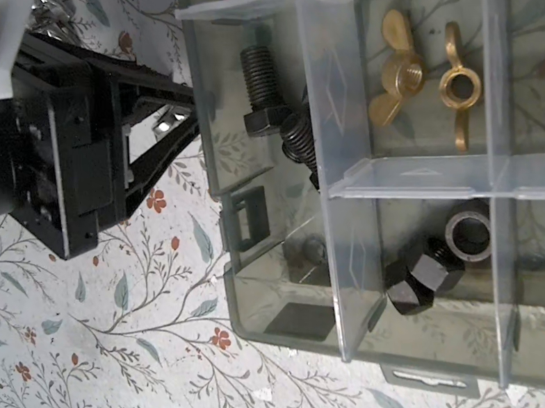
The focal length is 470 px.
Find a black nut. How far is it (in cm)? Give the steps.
Position in the image: (409, 295)
Opposite edges: (384, 269), (423, 311)
Size in pixels = √((423 − 384)² + (311 − 269)²) = 57 px
Physical size ≈ 2.5 cm
Depth = focal length × physical size ÷ size in pixels = 470 × 2.5 ÷ 57 = 20.6 cm
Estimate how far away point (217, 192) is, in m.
0.22
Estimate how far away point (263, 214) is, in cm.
24.8
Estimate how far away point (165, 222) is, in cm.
30.7
